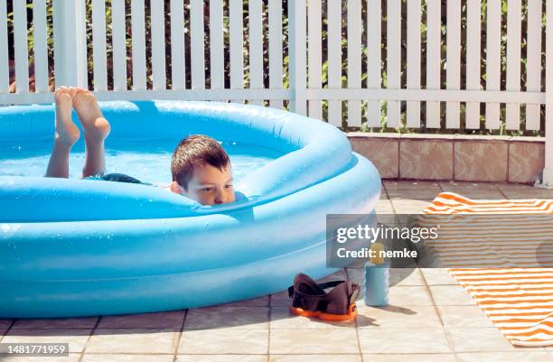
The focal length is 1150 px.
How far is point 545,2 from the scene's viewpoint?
7.31m

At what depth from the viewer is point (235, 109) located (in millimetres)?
6930

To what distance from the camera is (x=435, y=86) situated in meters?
7.34

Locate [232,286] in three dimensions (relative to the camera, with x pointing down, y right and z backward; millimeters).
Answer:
(412, -171, -4484)

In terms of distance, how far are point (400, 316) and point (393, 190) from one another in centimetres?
260

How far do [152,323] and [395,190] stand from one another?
2.88 meters

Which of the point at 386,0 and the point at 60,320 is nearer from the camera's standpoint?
the point at 60,320

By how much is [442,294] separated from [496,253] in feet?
2.51

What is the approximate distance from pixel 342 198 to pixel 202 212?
0.76 m

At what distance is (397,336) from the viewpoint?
13.3 feet

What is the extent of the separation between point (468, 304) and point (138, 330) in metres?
1.28

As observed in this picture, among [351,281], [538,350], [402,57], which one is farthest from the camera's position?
[402,57]

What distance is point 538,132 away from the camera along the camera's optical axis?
26.5ft

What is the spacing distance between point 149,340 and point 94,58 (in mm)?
3899

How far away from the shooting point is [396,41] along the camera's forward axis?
7371mm

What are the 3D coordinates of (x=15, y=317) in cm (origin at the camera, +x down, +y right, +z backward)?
(52, -99, -435)

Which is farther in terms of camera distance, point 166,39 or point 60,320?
point 166,39

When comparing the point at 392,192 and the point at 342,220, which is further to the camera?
the point at 392,192

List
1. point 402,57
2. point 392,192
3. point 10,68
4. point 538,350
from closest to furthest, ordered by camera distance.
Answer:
point 538,350 → point 392,192 → point 402,57 → point 10,68

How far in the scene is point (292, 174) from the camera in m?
4.89

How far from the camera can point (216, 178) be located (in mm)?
4691

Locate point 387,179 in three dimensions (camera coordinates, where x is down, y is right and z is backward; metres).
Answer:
(-0.01, 0.70, -7.23)

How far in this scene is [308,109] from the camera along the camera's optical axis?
298 inches
